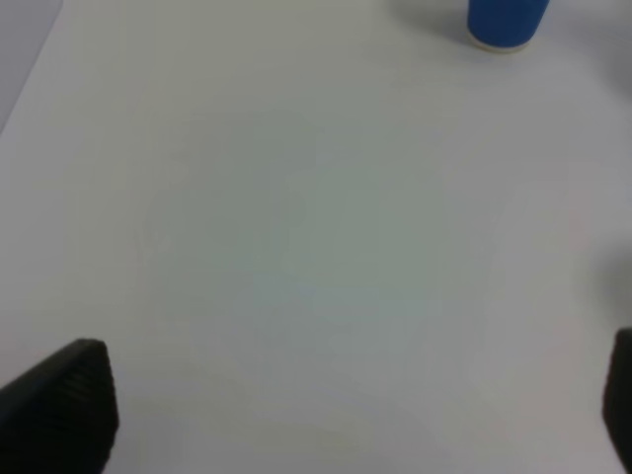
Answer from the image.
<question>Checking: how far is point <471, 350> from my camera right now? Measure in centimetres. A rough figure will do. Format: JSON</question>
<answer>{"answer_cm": 33}</answer>
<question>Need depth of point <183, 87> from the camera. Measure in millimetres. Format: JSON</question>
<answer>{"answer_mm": 453}</answer>
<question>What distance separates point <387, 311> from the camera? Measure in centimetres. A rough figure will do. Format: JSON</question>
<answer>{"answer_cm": 34}</answer>
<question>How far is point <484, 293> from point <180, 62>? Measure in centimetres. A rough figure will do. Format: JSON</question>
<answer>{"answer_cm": 29}</answer>
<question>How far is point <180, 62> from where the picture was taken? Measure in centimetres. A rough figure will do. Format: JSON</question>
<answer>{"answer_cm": 47}</answer>
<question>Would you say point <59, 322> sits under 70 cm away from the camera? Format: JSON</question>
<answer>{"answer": true}</answer>
